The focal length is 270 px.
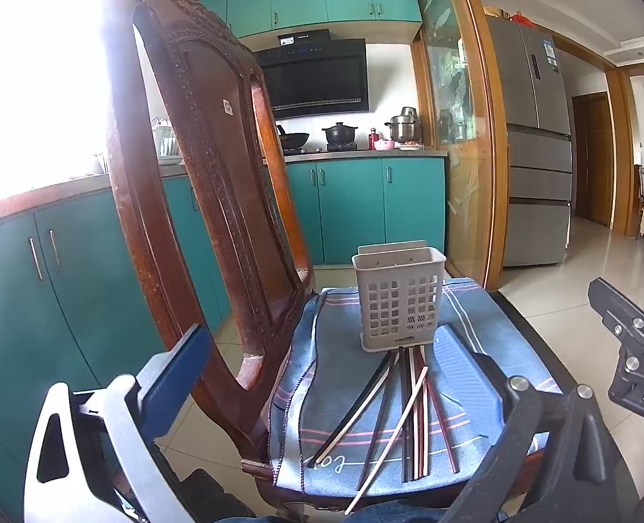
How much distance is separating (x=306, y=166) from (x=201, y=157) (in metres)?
1.559

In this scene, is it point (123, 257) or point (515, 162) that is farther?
point (515, 162)

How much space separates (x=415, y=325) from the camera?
44.7cm

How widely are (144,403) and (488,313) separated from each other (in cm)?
58.4

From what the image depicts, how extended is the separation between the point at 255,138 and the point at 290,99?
1.906 metres

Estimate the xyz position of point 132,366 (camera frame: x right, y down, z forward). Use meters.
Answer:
(-0.598, 0.340, 0.664)

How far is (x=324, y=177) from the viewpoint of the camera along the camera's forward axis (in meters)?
1.758

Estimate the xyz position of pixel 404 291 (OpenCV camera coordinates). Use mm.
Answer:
(133, 49, 423)

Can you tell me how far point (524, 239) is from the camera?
1.607 m

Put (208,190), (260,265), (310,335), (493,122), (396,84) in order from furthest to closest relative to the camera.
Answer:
(396,84) > (493,122) > (310,335) > (260,265) > (208,190)

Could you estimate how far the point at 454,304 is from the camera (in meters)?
0.544

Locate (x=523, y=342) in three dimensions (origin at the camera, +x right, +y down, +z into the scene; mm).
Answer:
(356, 147, 370)

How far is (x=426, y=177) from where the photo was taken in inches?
66.53

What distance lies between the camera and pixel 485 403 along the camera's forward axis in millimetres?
68

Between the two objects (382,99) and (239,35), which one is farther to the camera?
(382,99)

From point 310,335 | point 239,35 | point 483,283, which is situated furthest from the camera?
point 239,35

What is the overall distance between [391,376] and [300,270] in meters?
0.300

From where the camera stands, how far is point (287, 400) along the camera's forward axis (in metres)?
0.366

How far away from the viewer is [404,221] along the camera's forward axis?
5.932 ft

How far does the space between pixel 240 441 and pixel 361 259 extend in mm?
344

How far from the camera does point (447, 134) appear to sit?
160.3 cm

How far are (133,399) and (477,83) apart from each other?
5.139 ft

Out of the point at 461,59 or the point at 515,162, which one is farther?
the point at 515,162
